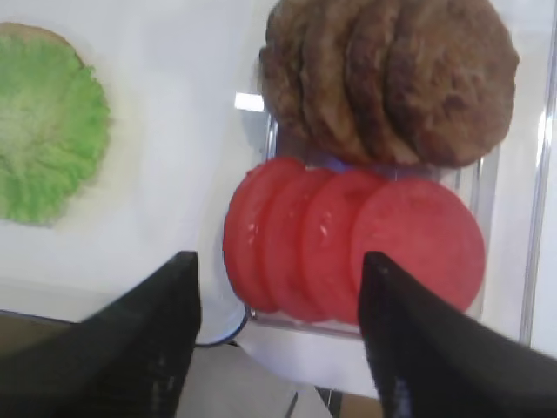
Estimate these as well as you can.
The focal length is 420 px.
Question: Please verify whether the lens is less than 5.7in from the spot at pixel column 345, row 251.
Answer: no

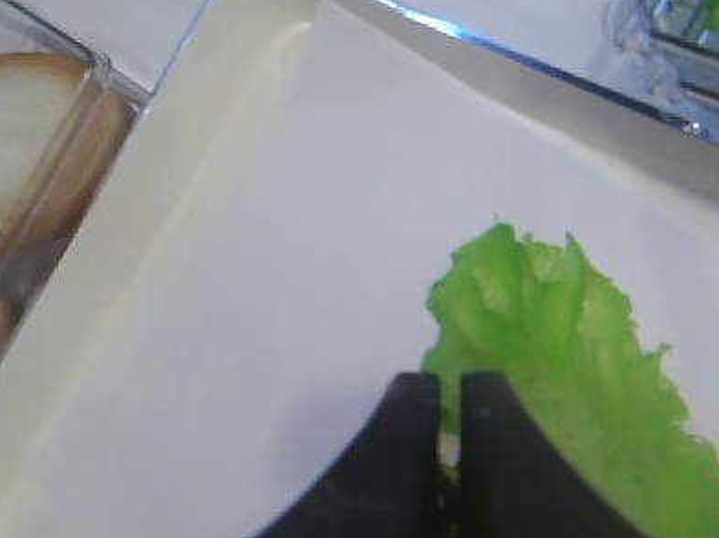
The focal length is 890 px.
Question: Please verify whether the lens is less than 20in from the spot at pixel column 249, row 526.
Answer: yes

